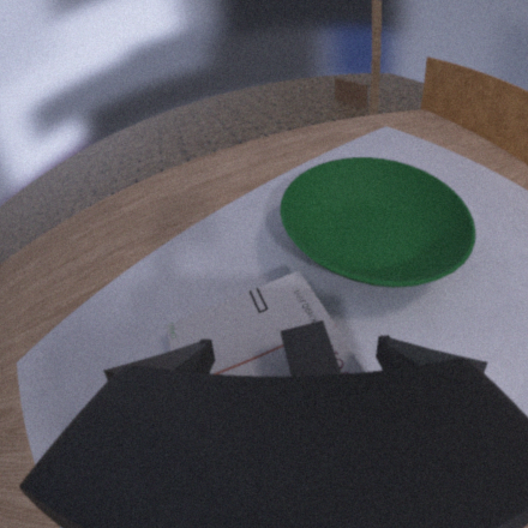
gripper-closest of the block at pixel (310,351) and the bowl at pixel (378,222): The block.
pixel (117,231) left/right of gripper: Left.
gripper tip distance to pixel (449,161): 34.4 centimeters.
sideways move to pixel (408,336): 7.5 centimeters to the right.
pixel (117,231) distance along gripper axis: 16.2 centimeters.
